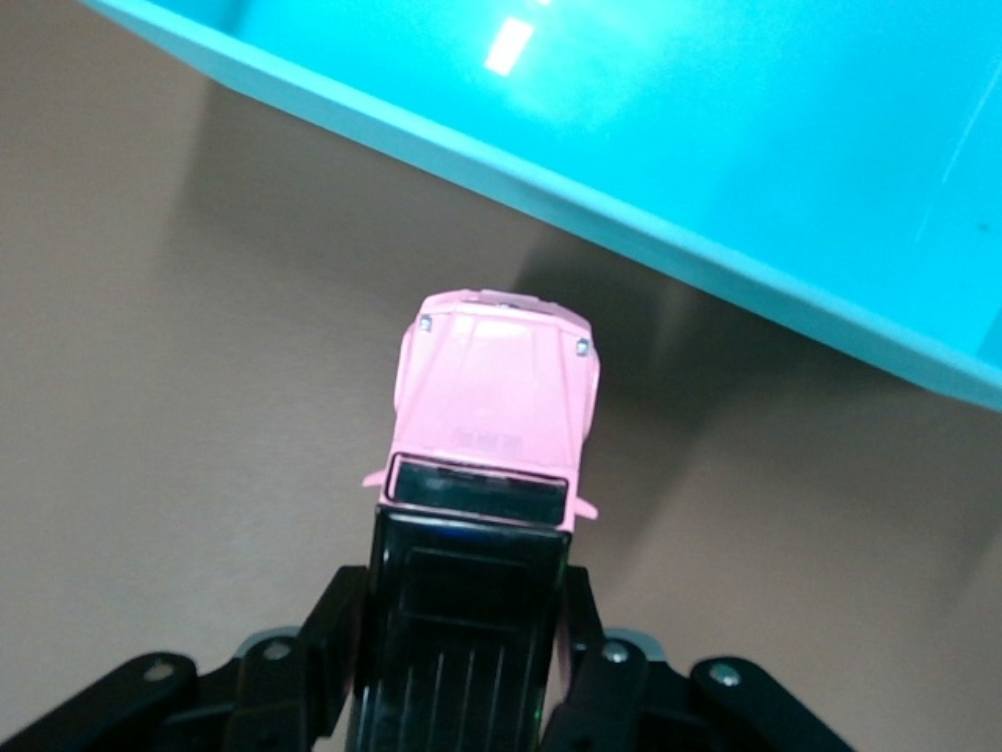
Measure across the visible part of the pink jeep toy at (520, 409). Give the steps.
Actual size ≈ 4.7 cm
Opposite edges: (394, 392), (590, 419)
Size in pixels = √((590 - 394)² + (419 - 392)²) = 198 px
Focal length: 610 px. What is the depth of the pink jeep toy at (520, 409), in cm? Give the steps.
Depth = focal length × actual size / size in pixels = 610 × 4.7 / 198 = 14.5 cm
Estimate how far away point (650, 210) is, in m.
0.231
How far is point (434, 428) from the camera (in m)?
0.141
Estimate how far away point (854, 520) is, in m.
0.237
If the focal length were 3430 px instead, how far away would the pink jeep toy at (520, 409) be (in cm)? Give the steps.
Depth = focal length × actual size / size in pixels = 3430 × 4.7 / 198 = 81.4 cm
